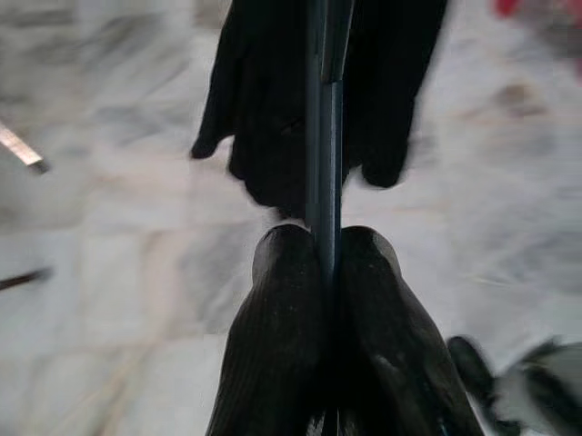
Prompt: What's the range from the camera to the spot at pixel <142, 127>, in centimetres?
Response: 90.8 centimetres

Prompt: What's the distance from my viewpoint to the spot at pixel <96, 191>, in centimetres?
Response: 87.0 centimetres

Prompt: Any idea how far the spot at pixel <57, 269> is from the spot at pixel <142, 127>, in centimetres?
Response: 38.6 centimetres

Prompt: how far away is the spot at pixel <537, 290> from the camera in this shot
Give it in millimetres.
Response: 800 millimetres

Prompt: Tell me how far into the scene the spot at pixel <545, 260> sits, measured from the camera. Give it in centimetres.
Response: 81.5 centimetres

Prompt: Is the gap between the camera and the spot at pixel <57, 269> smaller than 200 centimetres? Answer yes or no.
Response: yes

